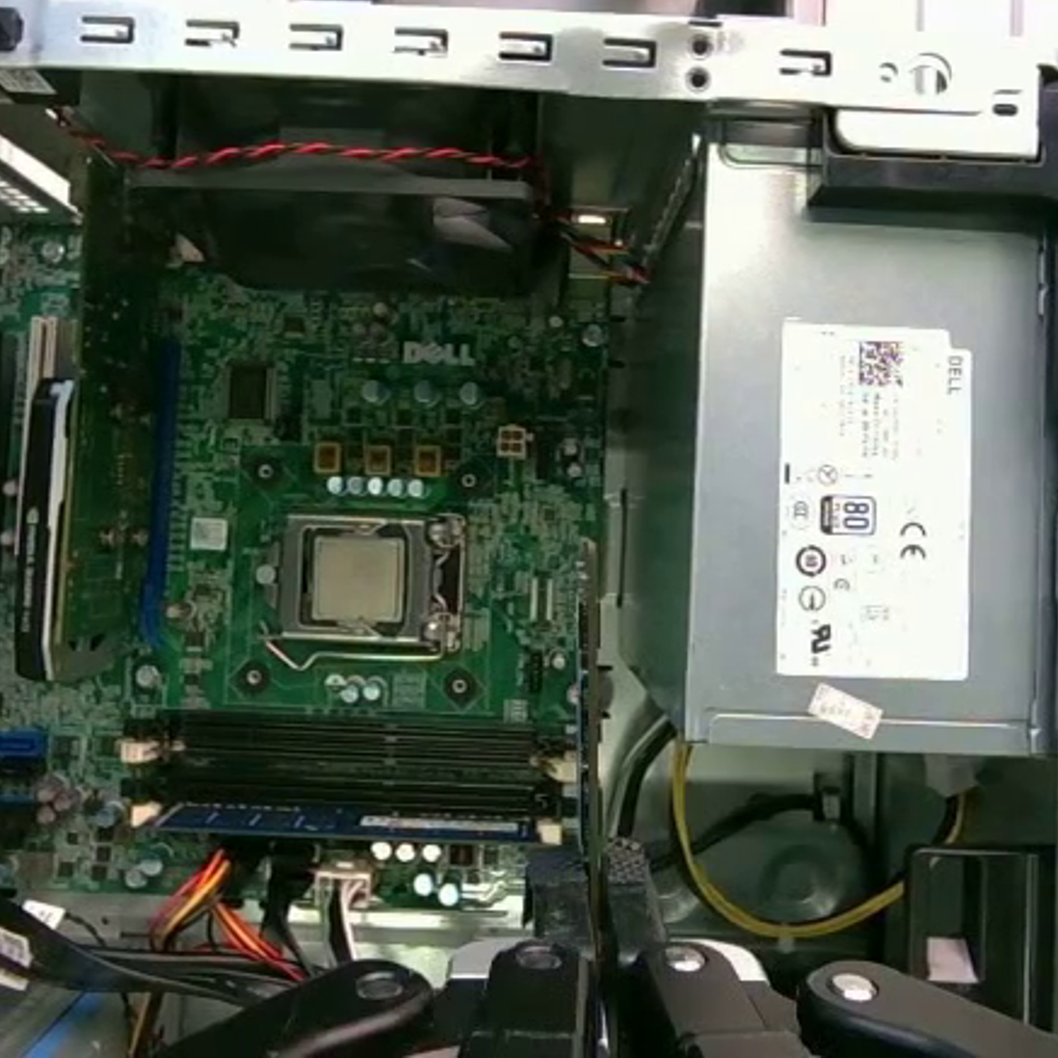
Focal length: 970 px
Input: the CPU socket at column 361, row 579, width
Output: 4.5 centimeters
